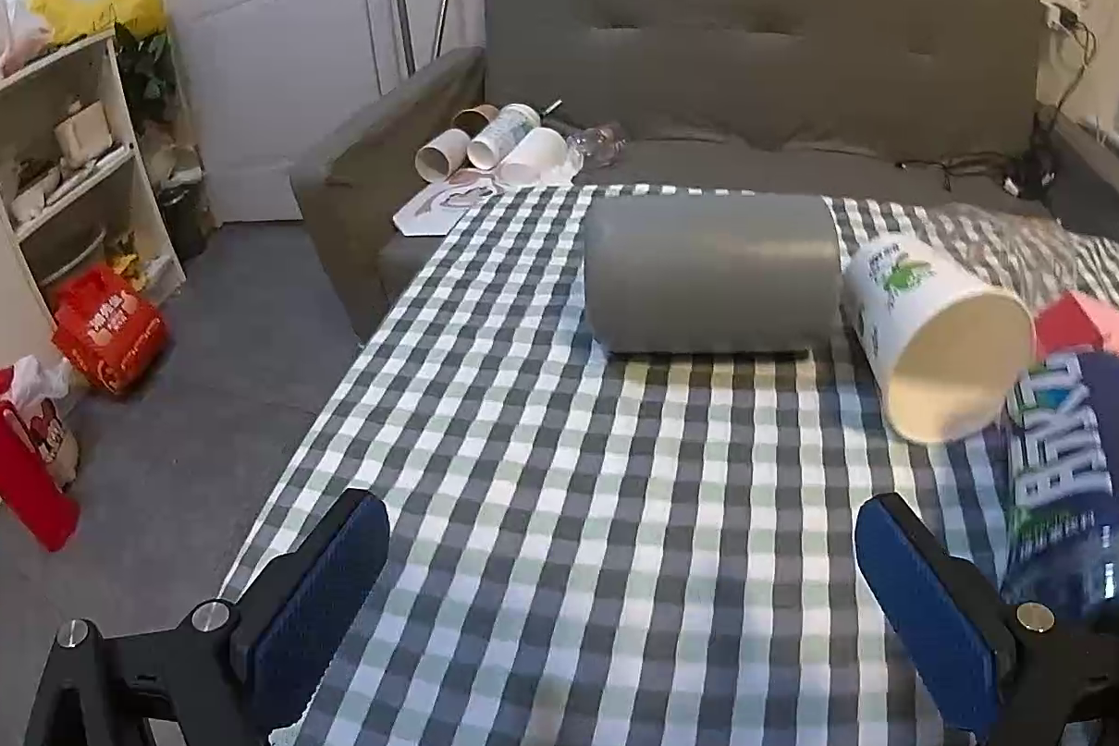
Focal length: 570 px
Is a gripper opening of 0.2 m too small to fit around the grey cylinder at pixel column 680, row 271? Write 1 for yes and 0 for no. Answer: 0
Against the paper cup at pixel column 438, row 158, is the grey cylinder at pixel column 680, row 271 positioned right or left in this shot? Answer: right
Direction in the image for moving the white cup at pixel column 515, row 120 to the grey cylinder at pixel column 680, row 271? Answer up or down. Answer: down
